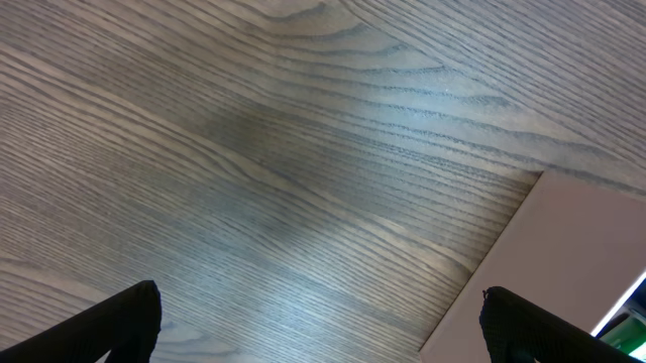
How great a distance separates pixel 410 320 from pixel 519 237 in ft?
0.363

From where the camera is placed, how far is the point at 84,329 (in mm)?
66

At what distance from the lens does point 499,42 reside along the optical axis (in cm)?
22.3

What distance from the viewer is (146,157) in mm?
246

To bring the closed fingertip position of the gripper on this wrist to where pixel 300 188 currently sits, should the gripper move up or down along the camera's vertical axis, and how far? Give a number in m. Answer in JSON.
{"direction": "up", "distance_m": 0.030}

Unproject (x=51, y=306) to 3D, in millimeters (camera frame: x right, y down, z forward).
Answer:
(-234, 106, 279)

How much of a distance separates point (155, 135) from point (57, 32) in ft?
0.309

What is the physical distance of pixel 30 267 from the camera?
27.0 centimetres

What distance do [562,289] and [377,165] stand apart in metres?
0.135

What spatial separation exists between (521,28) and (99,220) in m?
0.344

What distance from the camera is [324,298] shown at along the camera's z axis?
27.3cm

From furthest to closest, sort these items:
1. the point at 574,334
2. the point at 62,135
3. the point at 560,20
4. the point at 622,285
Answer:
the point at 62,135 → the point at 560,20 → the point at 622,285 → the point at 574,334

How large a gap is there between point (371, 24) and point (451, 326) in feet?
0.771

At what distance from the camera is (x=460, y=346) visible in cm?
23.6

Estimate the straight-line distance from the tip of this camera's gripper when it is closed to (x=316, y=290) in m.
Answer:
0.185

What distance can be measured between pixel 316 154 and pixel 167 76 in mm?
120

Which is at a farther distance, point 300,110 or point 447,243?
point 447,243

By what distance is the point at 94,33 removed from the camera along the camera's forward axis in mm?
226

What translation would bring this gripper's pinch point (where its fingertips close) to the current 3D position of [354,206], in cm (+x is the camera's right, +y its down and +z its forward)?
(2.4, -1.6, 15.7)

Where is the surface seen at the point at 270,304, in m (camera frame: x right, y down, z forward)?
(-0.046, 0.102, 0.275)

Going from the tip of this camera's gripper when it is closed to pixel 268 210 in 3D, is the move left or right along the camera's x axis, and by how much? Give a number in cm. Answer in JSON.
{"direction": "left", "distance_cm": 4.2}

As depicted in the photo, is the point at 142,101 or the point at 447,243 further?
the point at 447,243

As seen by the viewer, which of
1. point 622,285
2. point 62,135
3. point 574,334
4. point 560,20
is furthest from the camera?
point 62,135

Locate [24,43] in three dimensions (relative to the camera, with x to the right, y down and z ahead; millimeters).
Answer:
(-210, -98, 228)

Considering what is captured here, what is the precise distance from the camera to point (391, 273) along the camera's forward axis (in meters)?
0.266

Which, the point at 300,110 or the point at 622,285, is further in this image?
the point at 300,110

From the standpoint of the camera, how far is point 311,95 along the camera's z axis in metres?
0.233
